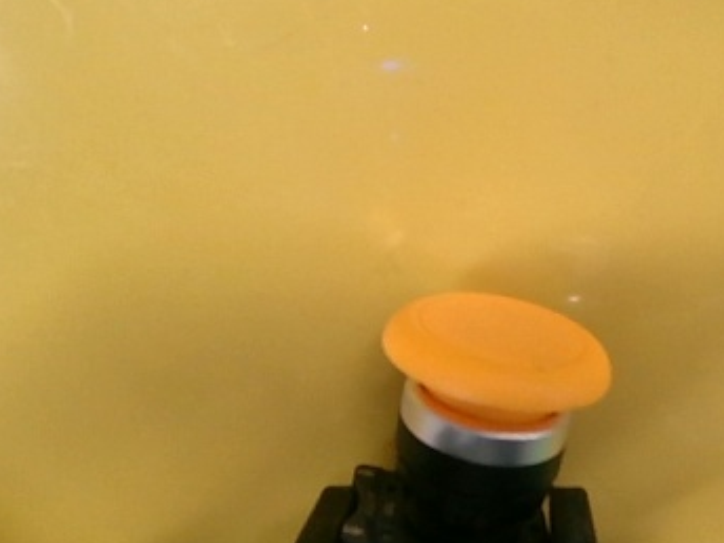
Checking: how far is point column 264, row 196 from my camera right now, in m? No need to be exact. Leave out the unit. 0.16
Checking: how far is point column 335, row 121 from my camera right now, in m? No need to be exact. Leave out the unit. 0.15
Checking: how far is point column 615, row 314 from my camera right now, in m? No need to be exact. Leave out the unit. 0.16
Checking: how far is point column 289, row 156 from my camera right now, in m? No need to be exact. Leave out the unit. 0.15
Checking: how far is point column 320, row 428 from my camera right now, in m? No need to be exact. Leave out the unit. 0.17
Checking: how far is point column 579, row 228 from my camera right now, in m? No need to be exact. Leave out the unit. 0.15
